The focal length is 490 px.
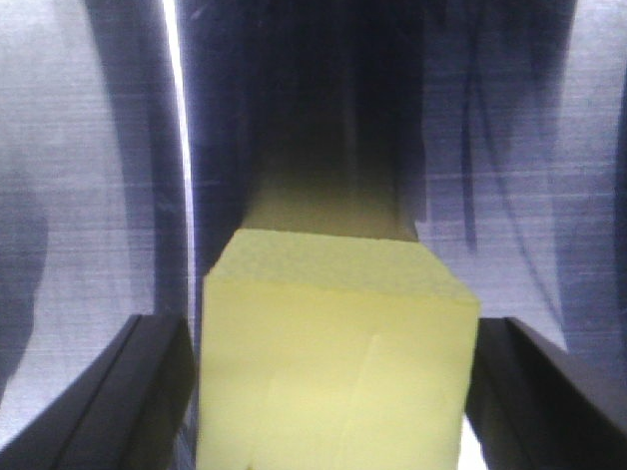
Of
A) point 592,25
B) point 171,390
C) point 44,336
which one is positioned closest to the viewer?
point 171,390

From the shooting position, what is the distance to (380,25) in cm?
14.0

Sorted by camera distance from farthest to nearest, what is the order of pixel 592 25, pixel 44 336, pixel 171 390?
1. pixel 44 336
2. pixel 592 25
3. pixel 171 390

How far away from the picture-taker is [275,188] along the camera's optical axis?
0.497 ft

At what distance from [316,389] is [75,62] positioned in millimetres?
115

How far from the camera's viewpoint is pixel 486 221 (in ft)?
0.502

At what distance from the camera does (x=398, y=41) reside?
5.54 inches

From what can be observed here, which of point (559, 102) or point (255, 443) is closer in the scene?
point (255, 443)

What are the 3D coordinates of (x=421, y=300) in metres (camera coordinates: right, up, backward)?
(0.021, -0.013, -0.098)

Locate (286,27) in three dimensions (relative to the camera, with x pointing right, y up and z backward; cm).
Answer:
(-0.8, 6.0, -14.0)

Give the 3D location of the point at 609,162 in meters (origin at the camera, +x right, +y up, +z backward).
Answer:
(0.089, 0.022, -0.149)

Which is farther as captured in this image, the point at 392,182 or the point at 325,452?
the point at 392,182

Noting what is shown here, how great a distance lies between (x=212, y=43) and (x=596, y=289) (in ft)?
0.459

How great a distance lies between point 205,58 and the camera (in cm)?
14.3

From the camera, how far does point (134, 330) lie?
0.101 meters

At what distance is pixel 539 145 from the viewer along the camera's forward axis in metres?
0.148

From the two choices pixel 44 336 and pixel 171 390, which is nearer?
pixel 171 390

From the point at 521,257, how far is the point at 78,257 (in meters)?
0.139

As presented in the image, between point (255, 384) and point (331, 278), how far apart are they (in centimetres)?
2.7

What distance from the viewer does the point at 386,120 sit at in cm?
14.6

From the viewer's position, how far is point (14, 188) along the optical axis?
152 millimetres

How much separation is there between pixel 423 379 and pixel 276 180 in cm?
7.6

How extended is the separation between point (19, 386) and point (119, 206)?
7.2 cm
